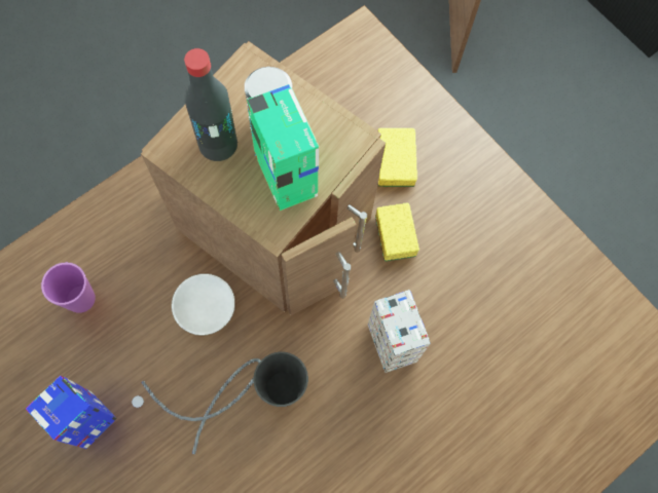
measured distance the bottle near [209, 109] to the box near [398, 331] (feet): 1.6
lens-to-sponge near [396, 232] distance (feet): 4.7
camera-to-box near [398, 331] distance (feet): 4.1
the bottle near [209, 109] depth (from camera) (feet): 3.3
